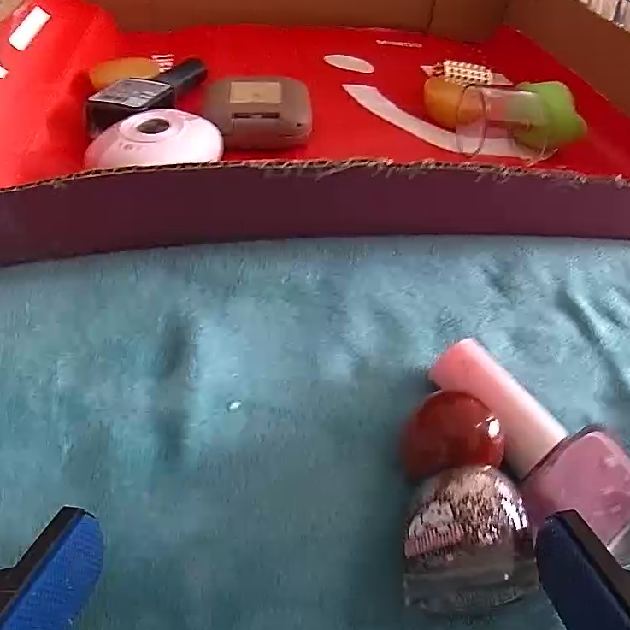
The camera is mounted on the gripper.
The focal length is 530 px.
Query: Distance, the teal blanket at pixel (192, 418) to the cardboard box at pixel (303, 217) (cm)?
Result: 7.9 centimeters.
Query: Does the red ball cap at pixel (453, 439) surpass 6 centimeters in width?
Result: Nope.
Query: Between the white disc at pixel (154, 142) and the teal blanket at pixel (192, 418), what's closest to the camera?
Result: The teal blanket.
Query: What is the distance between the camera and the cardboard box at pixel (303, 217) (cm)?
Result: 17.5 centimeters.
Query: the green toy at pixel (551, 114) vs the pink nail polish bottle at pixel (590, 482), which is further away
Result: The green toy.
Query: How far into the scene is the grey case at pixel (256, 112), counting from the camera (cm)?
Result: 20.3 centimeters.
